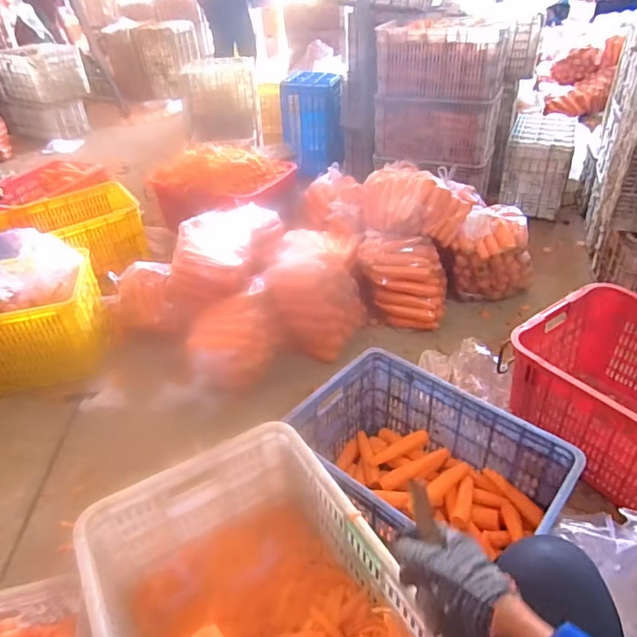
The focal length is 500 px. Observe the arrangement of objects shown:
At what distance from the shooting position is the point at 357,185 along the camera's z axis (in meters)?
2.01

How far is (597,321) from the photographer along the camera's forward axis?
1445 mm

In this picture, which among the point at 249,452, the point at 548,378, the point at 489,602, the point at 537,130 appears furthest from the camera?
the point at 537,130

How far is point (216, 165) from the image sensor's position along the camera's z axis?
2.28 meters

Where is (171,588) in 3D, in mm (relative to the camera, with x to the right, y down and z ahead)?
(-293, 537, 999)

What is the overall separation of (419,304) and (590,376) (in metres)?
0.57

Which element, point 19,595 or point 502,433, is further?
point 502,433

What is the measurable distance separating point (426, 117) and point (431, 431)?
5.234ft

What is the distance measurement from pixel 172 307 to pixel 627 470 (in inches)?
52.92

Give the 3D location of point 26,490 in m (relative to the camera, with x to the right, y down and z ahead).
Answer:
(-0.797, 0.469, 1.370)

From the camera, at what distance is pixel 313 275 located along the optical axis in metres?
1.64

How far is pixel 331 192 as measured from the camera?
2097mm

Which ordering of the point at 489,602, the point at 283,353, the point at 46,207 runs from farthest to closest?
the point at 46,207
the point at 283,353
the point at 489,602

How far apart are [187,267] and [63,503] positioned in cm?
76.2

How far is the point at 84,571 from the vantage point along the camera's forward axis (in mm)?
799

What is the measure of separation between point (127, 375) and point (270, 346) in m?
0.46

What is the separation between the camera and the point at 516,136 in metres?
2.48

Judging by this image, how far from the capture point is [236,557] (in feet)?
3.44

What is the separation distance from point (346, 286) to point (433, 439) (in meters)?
0.63

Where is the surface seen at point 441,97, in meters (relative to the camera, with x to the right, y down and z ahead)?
(0.548, -0.986, 2.237)

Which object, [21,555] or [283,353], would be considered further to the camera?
[283,353]

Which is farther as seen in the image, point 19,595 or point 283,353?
point 283,353

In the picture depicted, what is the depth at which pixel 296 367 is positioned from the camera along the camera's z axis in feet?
5.43
